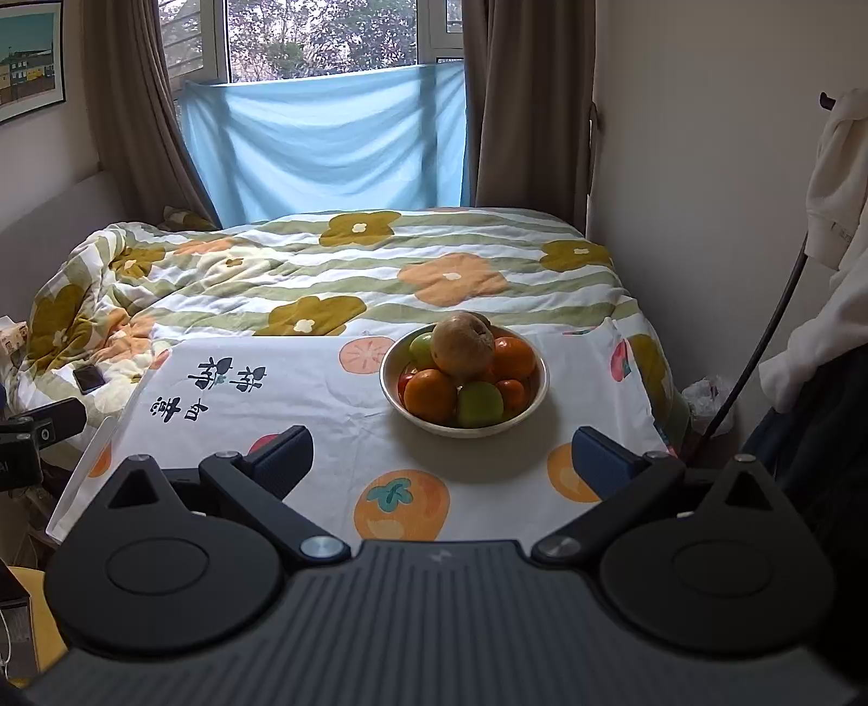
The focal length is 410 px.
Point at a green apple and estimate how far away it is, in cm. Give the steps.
Location: (480, 403)
Edges: (457, 404), (503, 404)
Size in the image = 503 - 457 = 46 px
True size: about 4.9 cm
Depth = focal length * true size / size in the image = 410 * 4.9 / 46 = 43.7 cm
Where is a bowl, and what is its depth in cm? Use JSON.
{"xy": [396, 359], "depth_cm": 51.8}
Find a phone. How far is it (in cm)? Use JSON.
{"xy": [91, 373], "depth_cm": 79.6}
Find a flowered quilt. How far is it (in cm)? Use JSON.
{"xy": [136, 290], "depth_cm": 104.7}
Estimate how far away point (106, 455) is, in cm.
37.7
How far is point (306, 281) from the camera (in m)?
1.139
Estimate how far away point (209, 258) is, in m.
1.214
